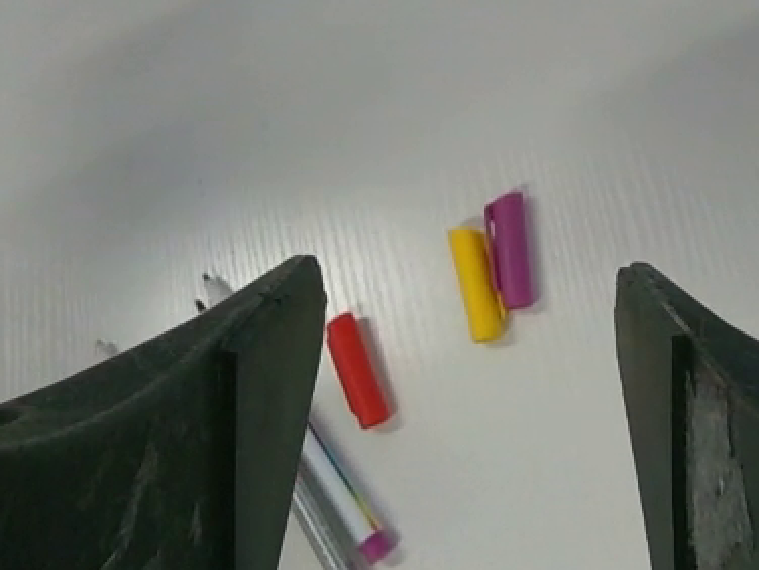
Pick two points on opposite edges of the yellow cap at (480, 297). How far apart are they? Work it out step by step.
Actual size ≈ 4.1 cm
Endpoints: (465, 229), (491, 341)
Apparent size = sqrt((491 - 465)^2 + (341 - 229)^2) = 115 px
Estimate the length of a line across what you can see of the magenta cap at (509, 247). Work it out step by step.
Actual size ≈ 4.1 cm
Endpoints: (502, 196), (518, 308)
Apparent size = sqrt((518 - 502)^2 + (308 - 196)^2) = 113 px
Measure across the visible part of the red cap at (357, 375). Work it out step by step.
Actual size ≈ 4.2 cm
Endpoints: (335, 317), (376, 425)
Apparent size = sqrt((376 - 335)^2 + (425 - 317)^2) = 116 px
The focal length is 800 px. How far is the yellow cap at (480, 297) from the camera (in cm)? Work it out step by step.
Distance from the camera = focal length * actual size / apparent size = 800 * 4.1 / 115 = 28.5 cm
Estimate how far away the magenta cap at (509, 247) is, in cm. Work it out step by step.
Distance from the camera = focal length * actual size / apparent size = 800 * 4.1 / 113 = 29.0 cm
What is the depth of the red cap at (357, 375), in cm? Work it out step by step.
Distance from the camera = focal length * actual size / apparent size = 800 * 4.2 / 116 = 29.0 cm
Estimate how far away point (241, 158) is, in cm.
33.8
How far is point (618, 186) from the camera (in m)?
0.29
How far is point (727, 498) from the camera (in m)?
0.08
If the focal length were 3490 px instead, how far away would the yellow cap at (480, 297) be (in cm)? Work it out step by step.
Distance from the camera = focal length * actual size / apparent size = 3490 * 4.1 / 115 = 124.4 cm
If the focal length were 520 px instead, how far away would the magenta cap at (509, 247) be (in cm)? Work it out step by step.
Distance from the camera = focal length * actual size / apparent size = 520 * 4.1 / 113 = 18.9 cm
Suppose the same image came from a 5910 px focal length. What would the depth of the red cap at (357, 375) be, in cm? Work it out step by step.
Distance from the camera = focal length * actual size / apparent size = 5910 * 4.2 / 116 = 214.0 cm
